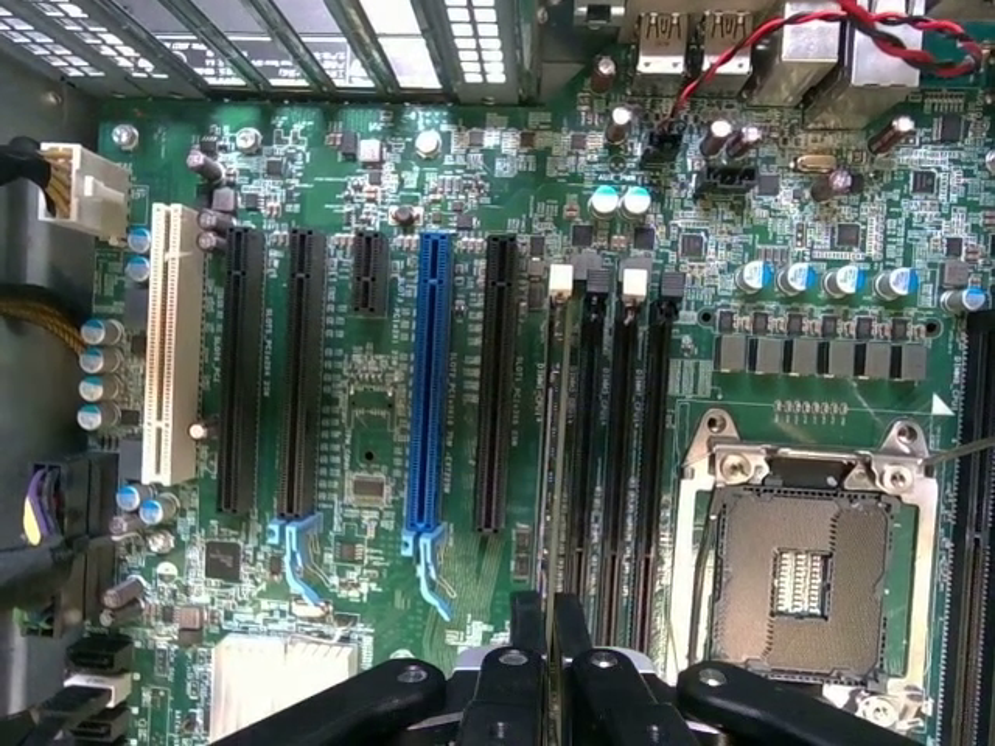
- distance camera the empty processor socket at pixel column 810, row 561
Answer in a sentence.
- The empty processor socket at pixel column 810, row 561 lies at roughly 7.3 inches from the camera.
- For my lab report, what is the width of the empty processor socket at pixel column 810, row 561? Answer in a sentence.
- The width across the empty processor socket at pixel column 810, row 561 works out to 1.9 inches.
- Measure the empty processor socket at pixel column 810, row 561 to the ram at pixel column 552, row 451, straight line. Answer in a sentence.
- The distance separating the empty processor socket at pixel column 810, row 561 and the ram at pixel column 552, row 451 is roughly 3.4 inches.
